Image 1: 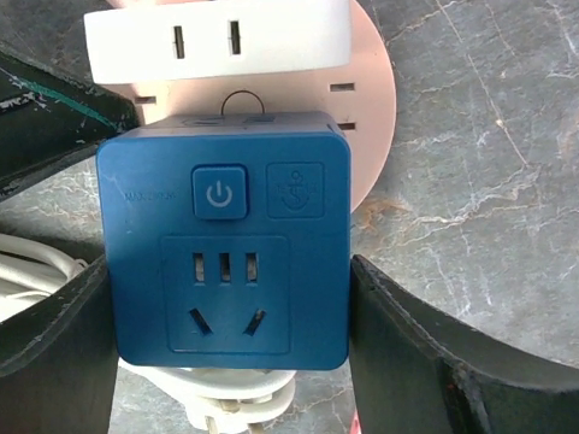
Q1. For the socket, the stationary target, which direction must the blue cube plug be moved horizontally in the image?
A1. right

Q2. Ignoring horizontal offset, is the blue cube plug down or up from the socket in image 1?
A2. down

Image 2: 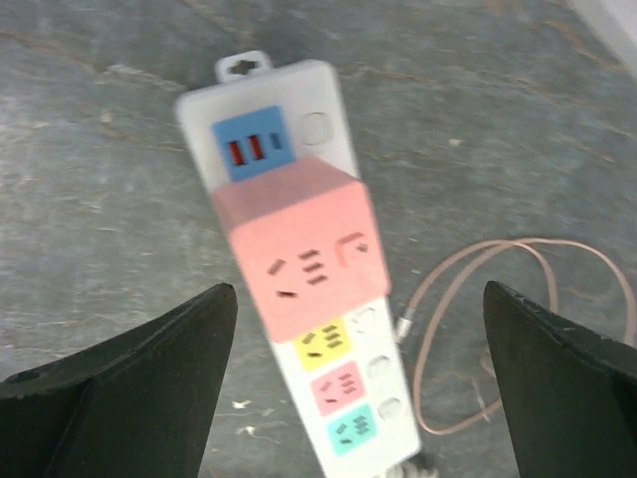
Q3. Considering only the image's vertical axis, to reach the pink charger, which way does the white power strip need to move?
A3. down

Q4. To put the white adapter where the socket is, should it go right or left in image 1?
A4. right

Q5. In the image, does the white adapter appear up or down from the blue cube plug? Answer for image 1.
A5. up

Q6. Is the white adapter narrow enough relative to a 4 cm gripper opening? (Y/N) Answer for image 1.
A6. Y

